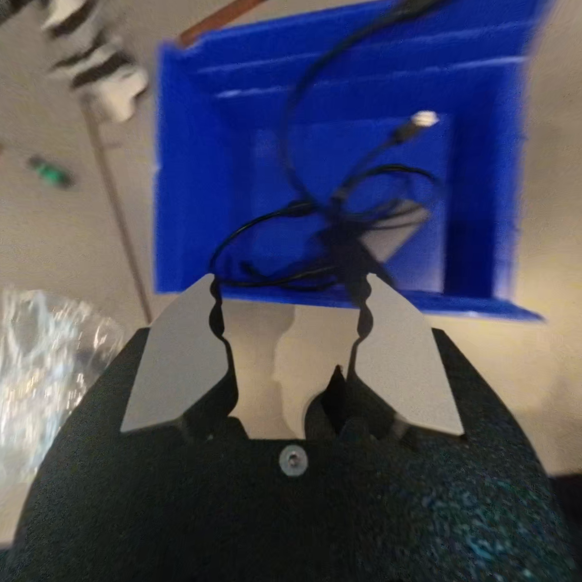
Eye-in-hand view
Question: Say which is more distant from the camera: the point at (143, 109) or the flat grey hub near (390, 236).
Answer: The point at (143, 109)

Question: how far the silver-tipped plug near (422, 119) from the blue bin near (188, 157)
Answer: About 235mm

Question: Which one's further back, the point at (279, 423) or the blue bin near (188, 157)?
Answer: The point at (279, 423)

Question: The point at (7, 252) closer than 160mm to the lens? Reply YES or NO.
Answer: NO

